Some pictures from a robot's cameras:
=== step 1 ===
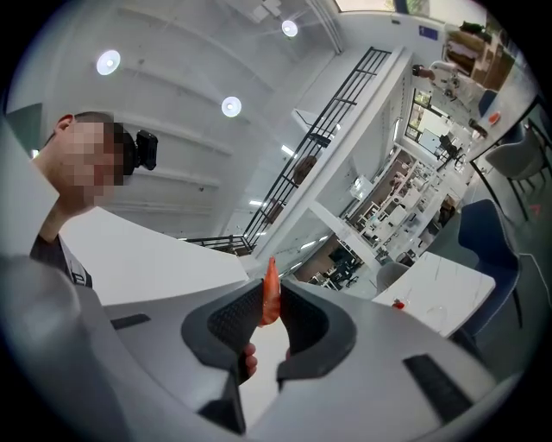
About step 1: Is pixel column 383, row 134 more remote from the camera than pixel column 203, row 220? no
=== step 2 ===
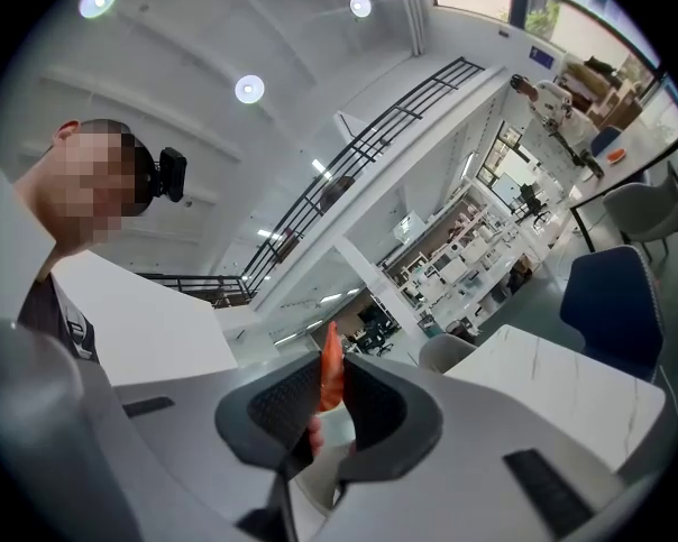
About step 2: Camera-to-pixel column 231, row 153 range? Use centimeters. approximately 324 centimetres
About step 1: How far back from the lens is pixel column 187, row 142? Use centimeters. approximately 335 centimetres
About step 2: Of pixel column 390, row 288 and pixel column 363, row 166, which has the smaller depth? pixel column 390, row 288
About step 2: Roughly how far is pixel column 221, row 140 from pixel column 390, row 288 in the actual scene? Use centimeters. approximately 472 centimetres
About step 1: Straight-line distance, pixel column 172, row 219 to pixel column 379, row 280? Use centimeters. approximately 659 centimetres
